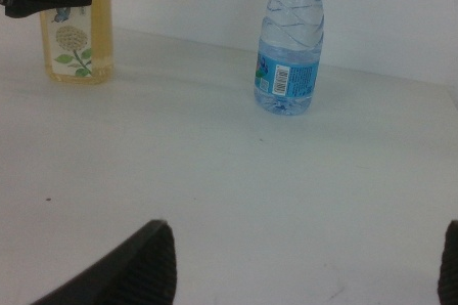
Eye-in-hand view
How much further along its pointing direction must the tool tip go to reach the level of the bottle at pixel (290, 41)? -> around 35.2 centimeters
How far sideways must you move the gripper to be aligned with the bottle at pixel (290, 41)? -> 0.4 centimeters to the left
